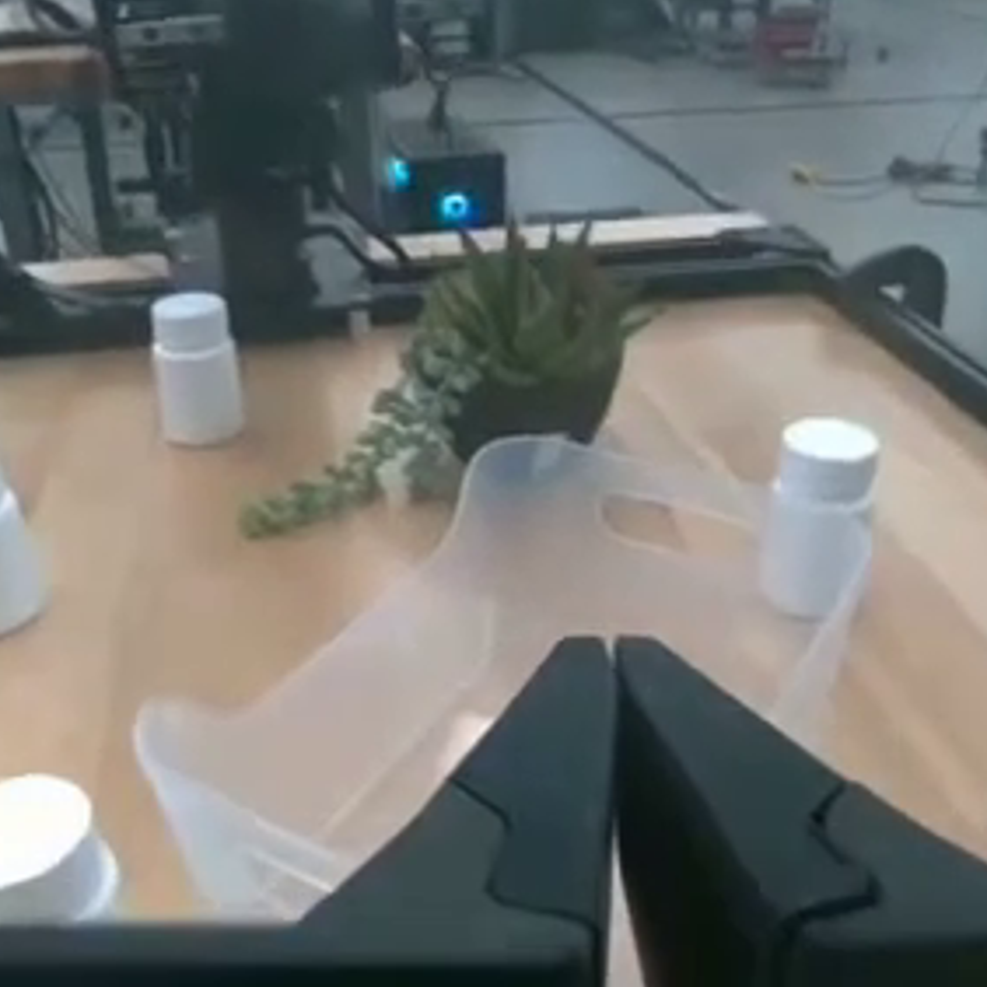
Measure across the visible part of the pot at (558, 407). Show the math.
Actual size: about 7.8 cm
Edges: (449, 427), (610, 397)
Size in the image = sqrt((610 - 449)^2 + (427 - 397)^2) = 164 px
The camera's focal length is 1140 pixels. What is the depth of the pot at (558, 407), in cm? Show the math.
Distance = focal length * actual size / size in the image = 1140 * 7.8 / 164 = 54.2 cm
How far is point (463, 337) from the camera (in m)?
0.515
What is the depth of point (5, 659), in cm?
43.3
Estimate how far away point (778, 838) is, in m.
0.068
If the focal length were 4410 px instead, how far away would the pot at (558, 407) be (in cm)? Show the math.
Distance = focal length * actual size / size in the image = 4410 * 7.8 / 164 = 209.7 cm
